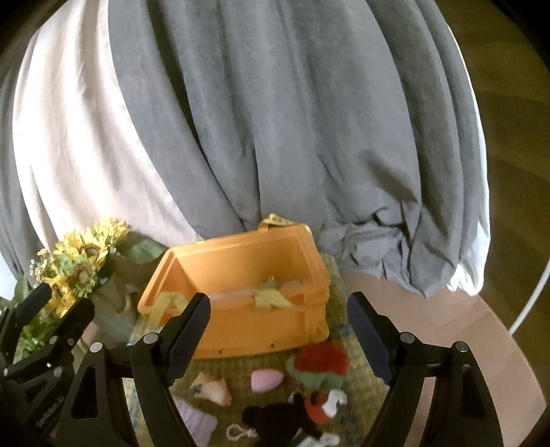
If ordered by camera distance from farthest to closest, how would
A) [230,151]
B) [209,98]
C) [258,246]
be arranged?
[258,246]
[230,151]
[209,98]

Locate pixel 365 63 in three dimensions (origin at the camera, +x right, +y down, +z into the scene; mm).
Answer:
(137, -272, 229)

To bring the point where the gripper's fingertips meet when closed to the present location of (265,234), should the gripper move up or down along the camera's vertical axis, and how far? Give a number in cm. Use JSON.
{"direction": "up", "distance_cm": 4.0}

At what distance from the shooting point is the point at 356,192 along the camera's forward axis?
1.363 feet

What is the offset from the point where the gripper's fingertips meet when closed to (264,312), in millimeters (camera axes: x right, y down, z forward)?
(-18, 61, 133)

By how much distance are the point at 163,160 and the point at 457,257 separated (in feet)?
1.97

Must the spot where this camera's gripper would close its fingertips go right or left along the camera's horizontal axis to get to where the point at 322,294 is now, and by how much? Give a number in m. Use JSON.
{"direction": "right", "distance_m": 0.059}

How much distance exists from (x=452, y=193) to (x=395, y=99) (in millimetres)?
180

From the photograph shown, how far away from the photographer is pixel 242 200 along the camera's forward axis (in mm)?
414

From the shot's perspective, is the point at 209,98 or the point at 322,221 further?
the point at 322,221

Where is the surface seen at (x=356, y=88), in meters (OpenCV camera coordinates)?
(0.128, -0.240, 0.265)

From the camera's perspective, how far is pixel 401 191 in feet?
1.18

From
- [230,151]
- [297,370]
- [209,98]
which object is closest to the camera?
[297,370]

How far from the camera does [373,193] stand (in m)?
0.41

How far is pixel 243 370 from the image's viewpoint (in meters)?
0.30

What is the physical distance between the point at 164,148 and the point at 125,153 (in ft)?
0.47

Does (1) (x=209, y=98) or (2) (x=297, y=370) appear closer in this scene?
(2) (x=297, y=370)

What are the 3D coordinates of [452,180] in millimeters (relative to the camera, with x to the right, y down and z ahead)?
(281, -90, 247)

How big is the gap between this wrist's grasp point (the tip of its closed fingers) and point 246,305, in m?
0.15

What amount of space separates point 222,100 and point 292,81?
12.3 cm

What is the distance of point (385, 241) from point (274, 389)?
0.38 m

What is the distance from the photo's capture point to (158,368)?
5.5cm

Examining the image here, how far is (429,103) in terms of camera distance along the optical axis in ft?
0.71

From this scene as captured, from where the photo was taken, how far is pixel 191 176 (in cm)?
35.4

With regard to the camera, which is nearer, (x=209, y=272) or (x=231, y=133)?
(x=231, y=133)

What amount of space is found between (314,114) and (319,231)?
0.833 ft

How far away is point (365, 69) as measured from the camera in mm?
235
